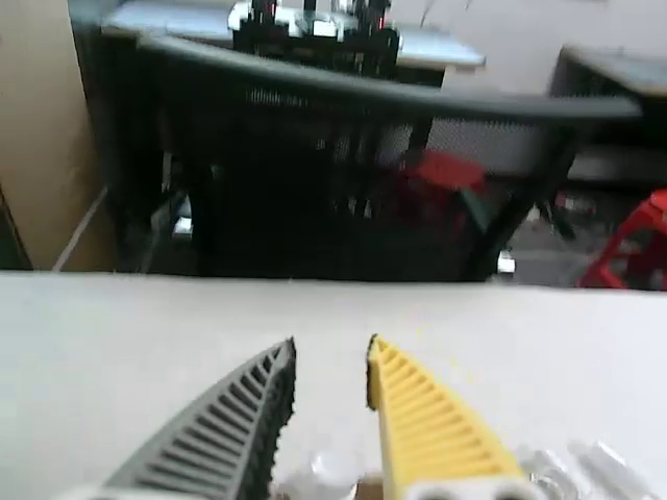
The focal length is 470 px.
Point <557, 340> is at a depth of 357 millimeters.
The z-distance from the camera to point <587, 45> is 1675 millimeters.
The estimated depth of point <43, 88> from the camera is 843 millimeters.
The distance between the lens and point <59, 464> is 246 millimeters.
